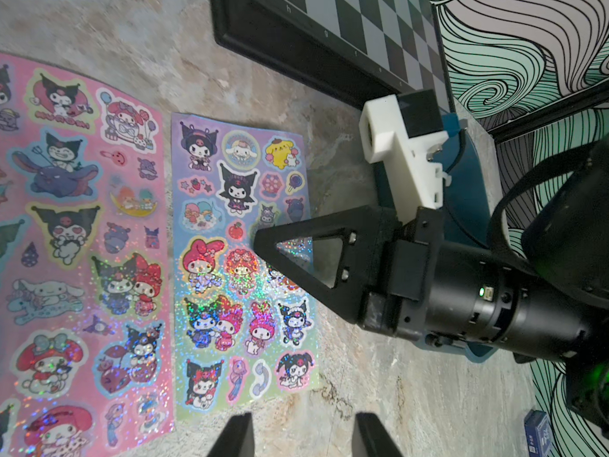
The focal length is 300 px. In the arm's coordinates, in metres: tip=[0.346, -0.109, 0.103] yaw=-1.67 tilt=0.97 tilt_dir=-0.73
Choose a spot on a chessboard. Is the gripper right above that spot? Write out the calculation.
Chessboard: pixel (352, 39)
Going straight down, the gripper lands at: (189, 389)
Gap right in the picture ≈ 0.103 m
Gap up in the picture ≈ 0.268 m
Picture right, in the arm's axes = (cos(yaw), sin(yaw)) = (cos(-1.67), sin(-1.67)) = (-0.099, -0.995)
Picture up, in the arm's axes = (-sin(yaw), cos(yaw)) = (0.995, -0.099)
Move = gap right * picture right + gap up * picture up = 0.103 * (-0.099, -0.995) + 0.268 * (0.995, -0.099) = (0.256, -0.129) m
Goal = tip + move = (0.346, -0.109) + (0.256, -0.129) = (0.602, -0.238) m
Length of the move = sqrt(0.256^2 + (-0.129)^2) = 0.287 m
Lined up (within 0.02 m)? 0.287 >= 0.02, so no
